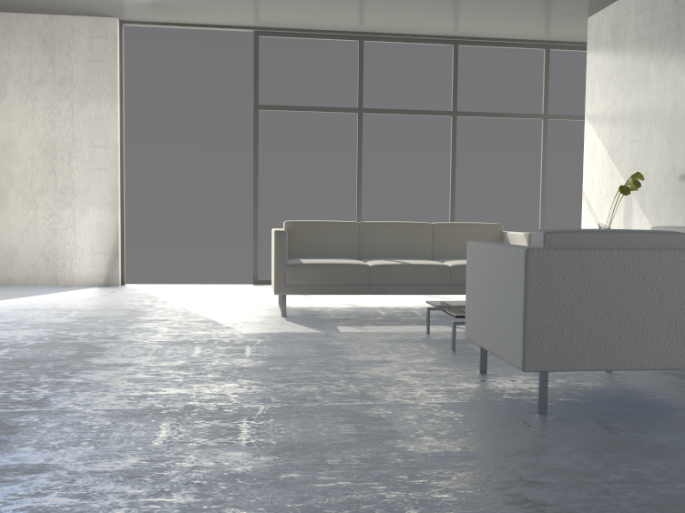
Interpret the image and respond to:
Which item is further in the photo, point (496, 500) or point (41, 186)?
point (41, 186)

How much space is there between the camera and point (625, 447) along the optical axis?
2.44 meters

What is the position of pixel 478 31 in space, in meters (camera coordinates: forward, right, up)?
(7.82, 1.32, 2.18)

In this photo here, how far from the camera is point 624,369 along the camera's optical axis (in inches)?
113

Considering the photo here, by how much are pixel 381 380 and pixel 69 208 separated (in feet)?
16.8

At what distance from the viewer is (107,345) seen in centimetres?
429

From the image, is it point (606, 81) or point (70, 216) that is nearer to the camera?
point (606, 81)

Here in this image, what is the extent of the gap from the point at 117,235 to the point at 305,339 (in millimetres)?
3763

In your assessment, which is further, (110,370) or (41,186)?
(41,186)

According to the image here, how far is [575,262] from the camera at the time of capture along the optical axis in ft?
9.23

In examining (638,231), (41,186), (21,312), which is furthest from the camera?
(41,186)

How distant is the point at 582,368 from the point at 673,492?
0.83m

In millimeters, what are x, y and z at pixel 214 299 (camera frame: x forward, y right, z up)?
(6605, -1038, -353)

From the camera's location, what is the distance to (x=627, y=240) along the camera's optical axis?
2899 millimetres

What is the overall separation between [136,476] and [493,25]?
6.37 m

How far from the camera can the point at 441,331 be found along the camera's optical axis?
4899 millimetres

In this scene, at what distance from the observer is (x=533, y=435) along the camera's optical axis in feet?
8.43

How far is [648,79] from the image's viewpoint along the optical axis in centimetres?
608

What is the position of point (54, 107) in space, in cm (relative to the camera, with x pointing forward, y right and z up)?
(759, -266, 137)

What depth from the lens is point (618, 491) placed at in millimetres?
2040

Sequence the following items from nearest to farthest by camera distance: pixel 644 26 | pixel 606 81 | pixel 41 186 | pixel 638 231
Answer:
pixel 638 231, pixel 644 26, pixel 606 81, pixel 41 186

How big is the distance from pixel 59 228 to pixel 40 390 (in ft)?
15.6

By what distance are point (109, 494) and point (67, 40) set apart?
6.42 metres
